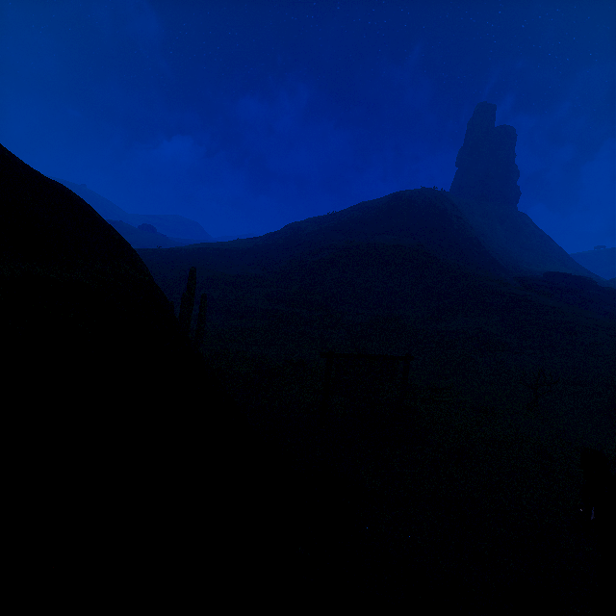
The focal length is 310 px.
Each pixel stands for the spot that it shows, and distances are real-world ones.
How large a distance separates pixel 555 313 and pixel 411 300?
11576 millimetres

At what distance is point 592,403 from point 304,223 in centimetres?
4924

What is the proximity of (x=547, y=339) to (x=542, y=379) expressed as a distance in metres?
6.43

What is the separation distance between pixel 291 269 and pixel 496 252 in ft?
121

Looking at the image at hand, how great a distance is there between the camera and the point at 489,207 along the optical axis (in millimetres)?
68750

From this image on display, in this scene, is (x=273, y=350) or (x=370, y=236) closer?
(x=273, y=350)

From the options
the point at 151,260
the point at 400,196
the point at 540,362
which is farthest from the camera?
the point at 400,196

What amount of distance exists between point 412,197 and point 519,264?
23190mm

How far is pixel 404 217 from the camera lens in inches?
1826

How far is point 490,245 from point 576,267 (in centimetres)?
3131

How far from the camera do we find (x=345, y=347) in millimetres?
21391

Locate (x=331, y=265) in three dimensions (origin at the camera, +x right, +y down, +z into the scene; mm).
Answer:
(2637, -4789, 34438)

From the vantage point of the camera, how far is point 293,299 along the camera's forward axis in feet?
96.9

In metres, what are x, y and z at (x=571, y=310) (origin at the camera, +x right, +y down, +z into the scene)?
(22.78, 0.21, 26.66)

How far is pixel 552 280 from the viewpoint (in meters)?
41.0

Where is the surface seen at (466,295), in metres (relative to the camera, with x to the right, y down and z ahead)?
(14.84, -1.22, 28.88)

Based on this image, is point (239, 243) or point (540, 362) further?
point (239, 243)

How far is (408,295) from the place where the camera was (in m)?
31.4

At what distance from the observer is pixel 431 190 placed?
54812mm

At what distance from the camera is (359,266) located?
3391cm

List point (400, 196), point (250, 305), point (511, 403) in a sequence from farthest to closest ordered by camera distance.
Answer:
point (400, 196)
point (250, 305)
point (511, 403)

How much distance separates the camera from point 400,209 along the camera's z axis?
158 ft

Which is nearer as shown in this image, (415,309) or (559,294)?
(415,309)
